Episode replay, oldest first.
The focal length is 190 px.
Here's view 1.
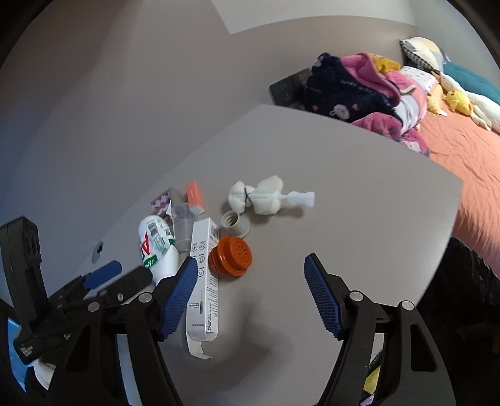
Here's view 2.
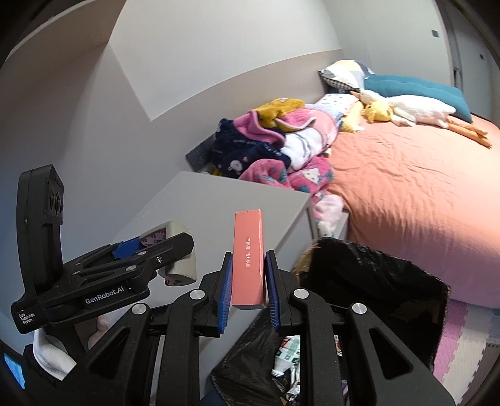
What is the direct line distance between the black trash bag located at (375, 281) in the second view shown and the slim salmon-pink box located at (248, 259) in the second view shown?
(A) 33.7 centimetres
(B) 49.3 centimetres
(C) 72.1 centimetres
A
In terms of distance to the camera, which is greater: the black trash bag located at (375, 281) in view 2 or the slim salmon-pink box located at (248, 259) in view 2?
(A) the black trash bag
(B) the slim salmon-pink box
A
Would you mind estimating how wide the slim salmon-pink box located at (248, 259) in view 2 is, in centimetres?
1.9 centimetres
